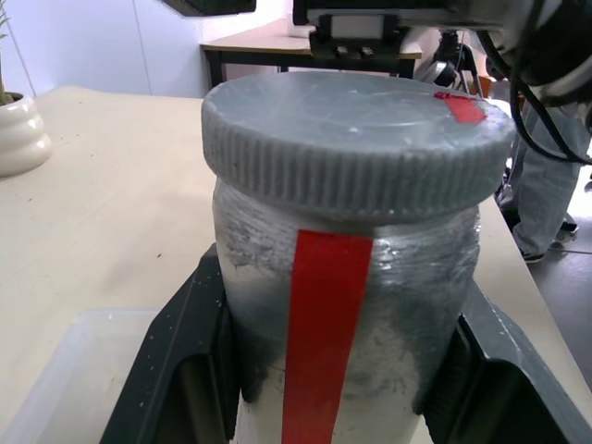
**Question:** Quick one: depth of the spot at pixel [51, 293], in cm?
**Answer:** about 27.3 centimeters

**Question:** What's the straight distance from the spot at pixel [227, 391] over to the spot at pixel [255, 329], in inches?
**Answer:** about 0.6 inches

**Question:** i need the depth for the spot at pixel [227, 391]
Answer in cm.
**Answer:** about 6.6 centimeters

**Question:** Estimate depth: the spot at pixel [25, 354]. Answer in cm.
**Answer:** about 22.5 centimeters

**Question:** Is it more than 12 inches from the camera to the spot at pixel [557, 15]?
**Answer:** no

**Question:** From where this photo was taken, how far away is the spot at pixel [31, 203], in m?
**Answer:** about 0.382 meters

